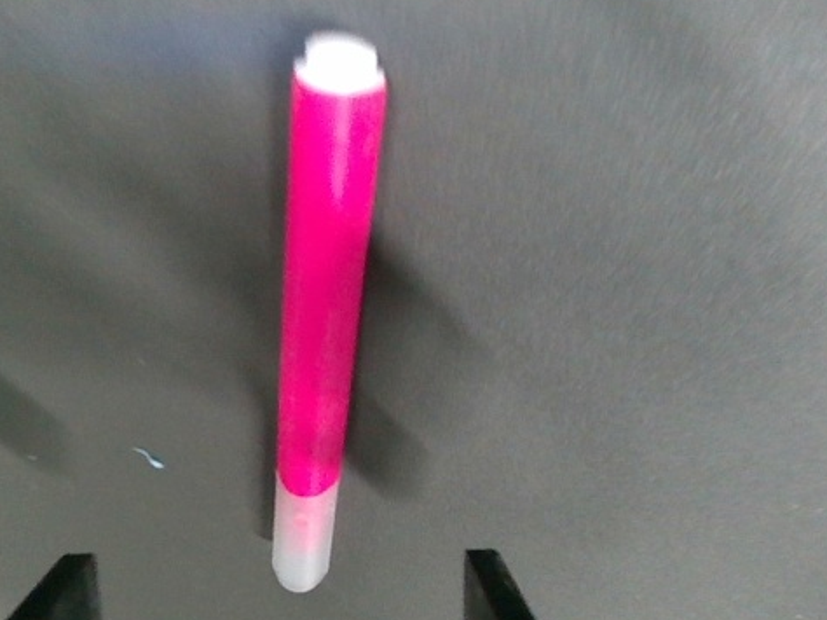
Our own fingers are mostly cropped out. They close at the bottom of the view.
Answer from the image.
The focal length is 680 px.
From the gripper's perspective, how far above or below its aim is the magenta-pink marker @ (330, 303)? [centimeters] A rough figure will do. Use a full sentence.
Seen from the wrist camera, the magenta-pink marker @ (330, 303) sits off the gripper axis vertically, at 7 centimeters up.

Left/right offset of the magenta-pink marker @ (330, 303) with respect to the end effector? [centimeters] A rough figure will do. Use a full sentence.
The side-to-side move that centers the gripper on the magenta-pink marker @ (330, 303) is 1 centimeter right.

